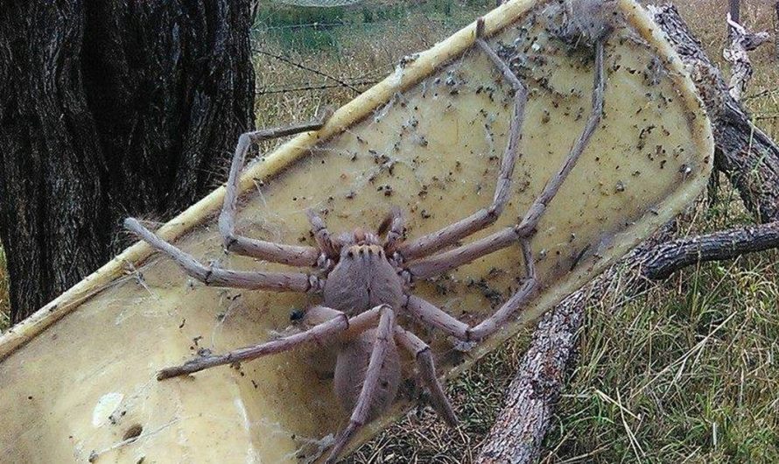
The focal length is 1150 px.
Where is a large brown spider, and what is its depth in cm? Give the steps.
Location: (377, 276)
Opposite edges: (160, 377), (598, 122)
Size in pixels = sqrt((598 - 160)^2 + (377 - 122)^2) = 507 px
True size ≈ 12.5 cm
Depth = focal length * true size / size in pixels = 1150 * 12.5 / 507 = 28.4 cm
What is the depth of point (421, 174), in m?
0.293
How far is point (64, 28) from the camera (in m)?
0.295
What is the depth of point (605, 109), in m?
0.298
